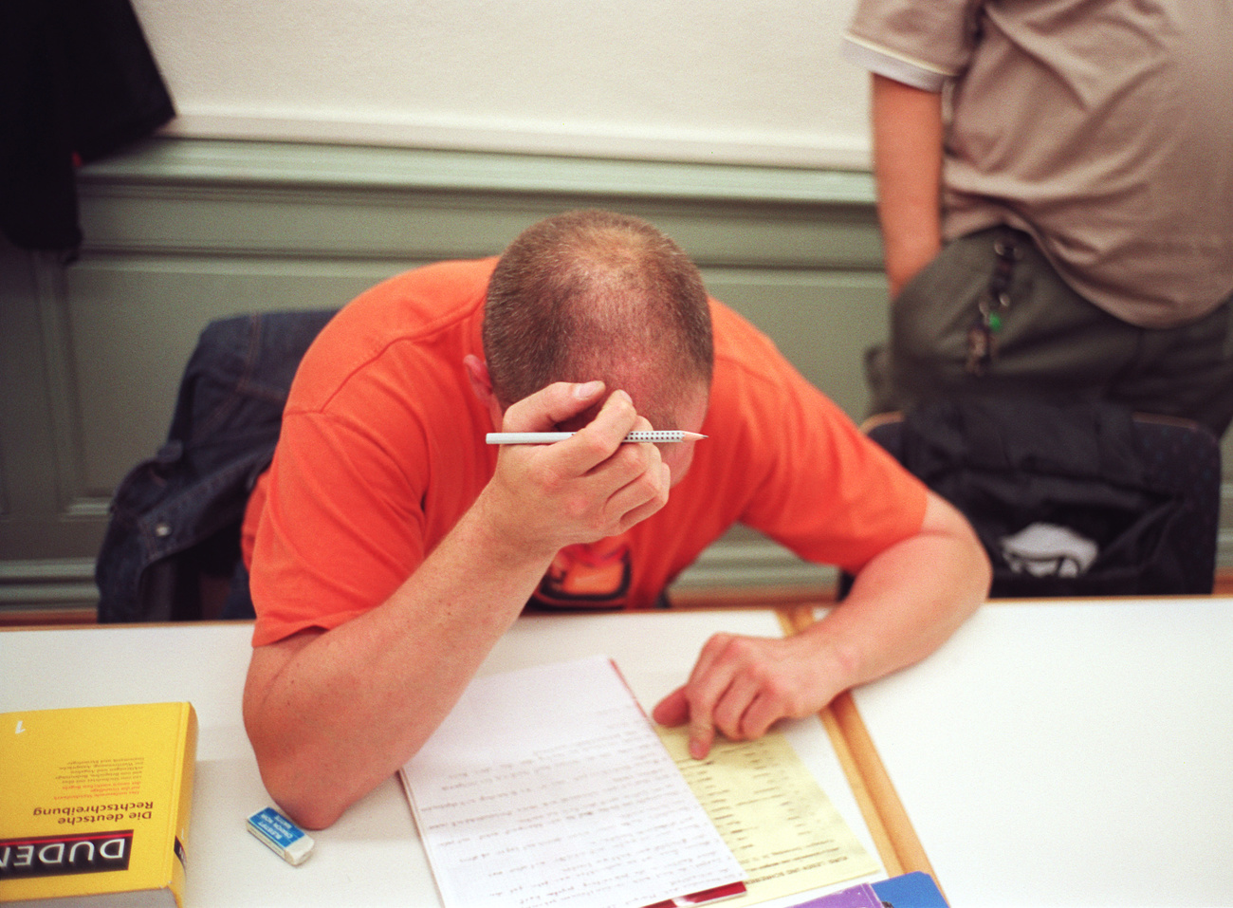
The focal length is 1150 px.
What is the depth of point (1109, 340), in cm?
146.9
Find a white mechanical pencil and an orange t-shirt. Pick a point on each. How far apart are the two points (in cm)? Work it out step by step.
White mechanical pencil: at (566, 435), depth ≈ 82.5 cm
Orange t-shirt: at (436, 461), depth ≈ 102.0 cm
Offset across the image ≈ 12.5 cm
Depth offset = 102.0 - 82.5 = 19.5 cm
Total distance = √(offset across the image² + depth offset²) = √(12.5² + 19.5²) = 23.2 cm
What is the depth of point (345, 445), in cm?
95.6
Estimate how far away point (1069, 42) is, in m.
1.330
